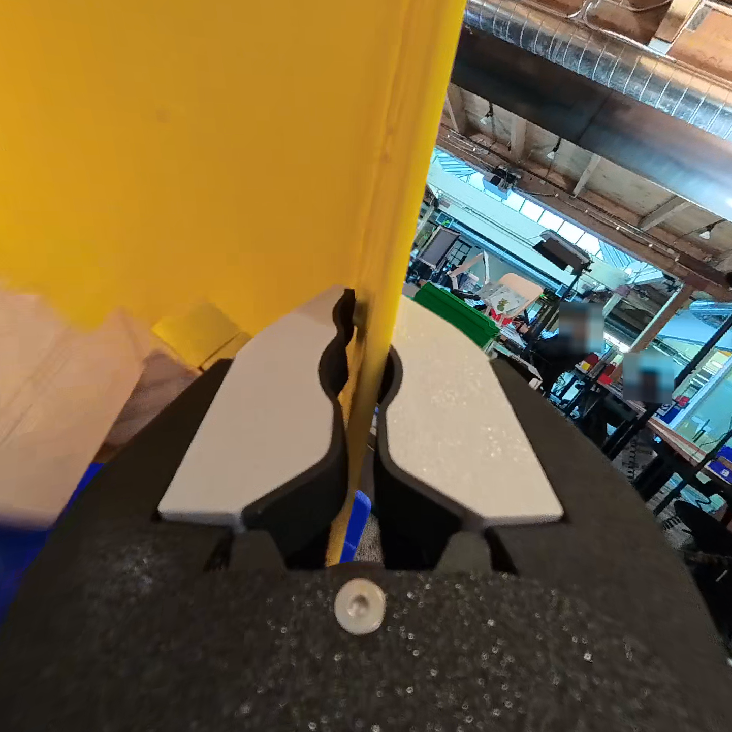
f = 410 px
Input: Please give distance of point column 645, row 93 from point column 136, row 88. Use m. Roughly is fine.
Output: About 3.71 m apart.
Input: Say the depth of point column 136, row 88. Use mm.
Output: Around 146 mm.
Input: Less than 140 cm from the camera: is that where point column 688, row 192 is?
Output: No
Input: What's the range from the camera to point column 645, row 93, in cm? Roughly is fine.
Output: About 266 cm from the camera.
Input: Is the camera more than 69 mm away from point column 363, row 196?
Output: Yes
